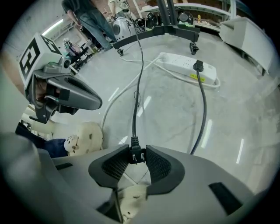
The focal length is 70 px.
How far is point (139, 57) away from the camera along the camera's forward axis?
12.82 inches

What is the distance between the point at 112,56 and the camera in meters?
0.56

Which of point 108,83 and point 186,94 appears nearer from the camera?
point 186,94

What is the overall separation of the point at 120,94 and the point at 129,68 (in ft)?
0.55

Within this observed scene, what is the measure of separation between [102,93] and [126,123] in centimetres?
20.3

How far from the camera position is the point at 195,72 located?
143mm

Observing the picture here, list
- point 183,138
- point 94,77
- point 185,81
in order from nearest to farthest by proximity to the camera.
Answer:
point 183,138 → point 185,81 → point 94,77

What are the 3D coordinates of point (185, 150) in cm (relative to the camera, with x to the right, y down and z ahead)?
(10.2, 8.1, 11.3)

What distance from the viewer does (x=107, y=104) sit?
24.4 centimetres

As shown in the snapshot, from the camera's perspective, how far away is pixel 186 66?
15.7 cm

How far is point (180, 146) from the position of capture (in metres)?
0.12

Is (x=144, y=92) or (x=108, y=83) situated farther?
(x=108, y=83)

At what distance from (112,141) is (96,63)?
1.08 m

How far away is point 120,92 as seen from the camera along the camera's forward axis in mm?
236

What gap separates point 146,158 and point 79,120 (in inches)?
14.43

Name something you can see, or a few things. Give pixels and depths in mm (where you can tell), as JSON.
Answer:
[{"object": "white power strip", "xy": [188, 65], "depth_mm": 156}, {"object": "thin black cable", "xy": [142, 65]}]

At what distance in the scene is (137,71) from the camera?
265 millimetres

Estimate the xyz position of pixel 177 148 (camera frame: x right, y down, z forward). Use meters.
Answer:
(0.086, 0.076, 0.121)
